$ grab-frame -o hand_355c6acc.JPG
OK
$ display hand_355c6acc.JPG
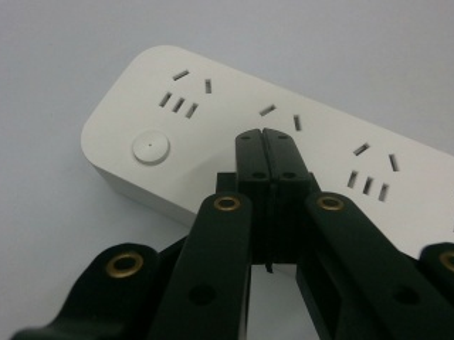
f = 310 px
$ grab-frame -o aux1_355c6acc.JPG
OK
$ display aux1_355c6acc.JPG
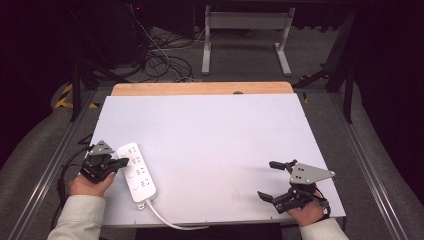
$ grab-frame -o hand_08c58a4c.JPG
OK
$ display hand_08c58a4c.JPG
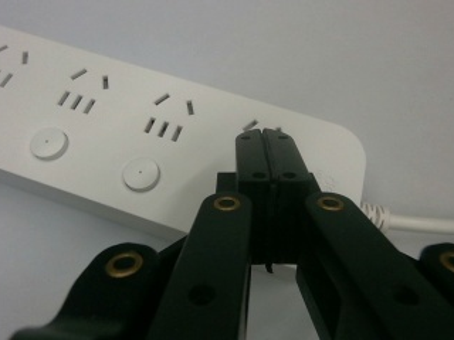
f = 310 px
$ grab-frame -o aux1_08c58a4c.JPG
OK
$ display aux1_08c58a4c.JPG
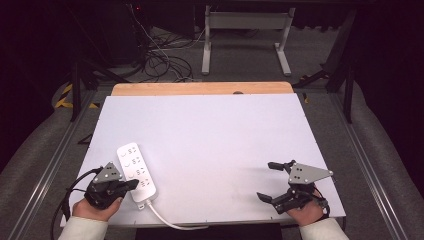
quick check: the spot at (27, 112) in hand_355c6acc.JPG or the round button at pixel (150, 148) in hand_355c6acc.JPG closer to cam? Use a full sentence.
In the comparison between the spot at (27, 112) in hand_355c6acc.JPG and the round button at pixel (150, 148) in hand_355c6acc.JPG, the closer to the camera is the round button at pixel (150, 148) in hand_355c6acc.JPG.

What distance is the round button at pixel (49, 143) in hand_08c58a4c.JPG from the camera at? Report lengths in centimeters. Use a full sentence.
Looking through the camera, the round button at pixel (49, 143) in hand_08c58a4c.JPG is about 13.2 centimeters away.

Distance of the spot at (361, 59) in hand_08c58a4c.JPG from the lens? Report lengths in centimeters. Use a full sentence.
Relative to the camera, the spot at (361, 59) in hand_08c58a4c.JPG sits at a depth of 19.2 centimeters.

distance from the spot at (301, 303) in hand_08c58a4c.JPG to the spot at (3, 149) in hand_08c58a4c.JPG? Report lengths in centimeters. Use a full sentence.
Measured in 3D, the distance from the spot at (301, 303) in hand_08c58a4c.JPG to the spot at (3, 149) in hand_08c58a4c.JPG is 14.5 centimeters.

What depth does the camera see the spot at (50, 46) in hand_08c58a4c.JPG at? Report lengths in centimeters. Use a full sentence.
In camera coordinates, the spot at (50, 46) in hand_08c58a4c.JPG has a depth of 15.6 centimeters.

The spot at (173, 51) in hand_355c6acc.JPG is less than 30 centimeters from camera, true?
yes

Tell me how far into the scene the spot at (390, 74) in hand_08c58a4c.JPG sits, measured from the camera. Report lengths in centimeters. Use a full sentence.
Looking through the camera, the spot at (390, 74) in hand_08c58a4c.JPG is about 18.7 centimeters away.

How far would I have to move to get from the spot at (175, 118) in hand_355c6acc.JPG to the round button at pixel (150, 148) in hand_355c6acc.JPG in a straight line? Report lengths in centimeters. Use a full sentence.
The real-world distance between the spot at (175, 118) in hand_355c6acc.JPG and the round button at pixel (150, 148) in hand_355c6acc.JPG is approximately 1.7 centimeters.

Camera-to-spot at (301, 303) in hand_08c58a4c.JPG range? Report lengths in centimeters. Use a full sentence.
The z-distance from the camera to the spot at (301, 303) in hand_08c58a4c.JPG is 13.5 centimeters.

